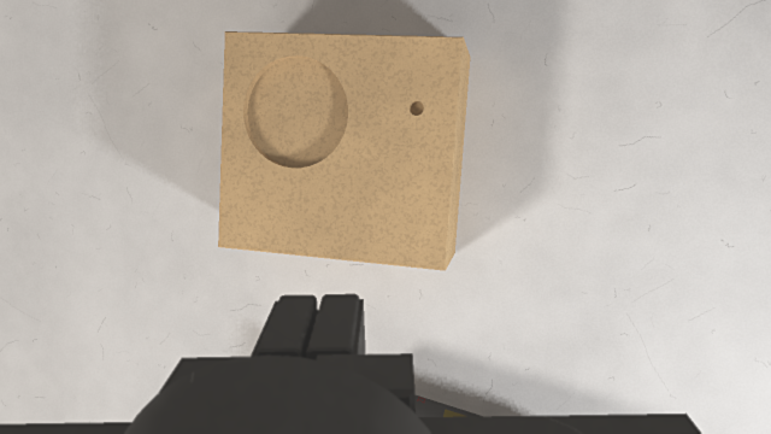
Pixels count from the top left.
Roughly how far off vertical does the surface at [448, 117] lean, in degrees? 90 degrees
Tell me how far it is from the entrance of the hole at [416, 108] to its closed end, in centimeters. 0.3 centimeters
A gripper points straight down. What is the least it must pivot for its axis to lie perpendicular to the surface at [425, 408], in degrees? 90 degrees
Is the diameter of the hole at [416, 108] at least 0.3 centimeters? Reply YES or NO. YES
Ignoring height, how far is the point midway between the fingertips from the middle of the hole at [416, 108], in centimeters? 6.7 centimeters
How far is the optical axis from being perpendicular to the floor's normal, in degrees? 77 degrees
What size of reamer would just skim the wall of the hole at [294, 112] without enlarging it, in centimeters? 4.8 centimeters
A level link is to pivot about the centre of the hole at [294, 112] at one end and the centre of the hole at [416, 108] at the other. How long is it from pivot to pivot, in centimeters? 5.3 centimeters
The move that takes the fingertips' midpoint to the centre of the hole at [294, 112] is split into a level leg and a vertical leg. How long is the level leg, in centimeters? 8.0 centimeters
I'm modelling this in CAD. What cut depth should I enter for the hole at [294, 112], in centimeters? 0.4 centimeters
